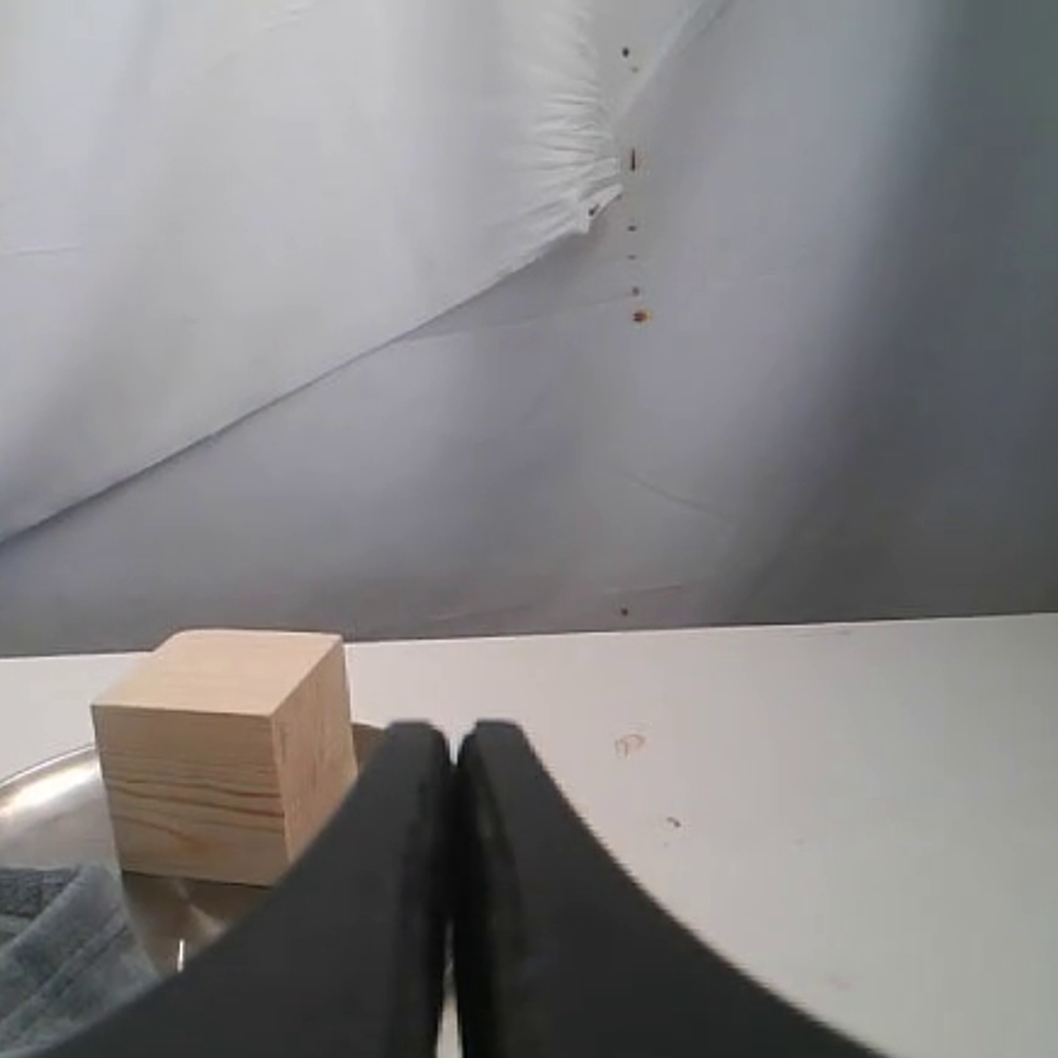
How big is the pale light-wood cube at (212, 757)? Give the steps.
Physical size ~ 11.5 cm
Opposite edges: (100, 757), (353, 757)
Size in pixels = 353 - 100 = 253 px
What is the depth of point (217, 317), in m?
0.914
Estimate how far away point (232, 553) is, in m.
1.007
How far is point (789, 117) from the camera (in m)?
0.838
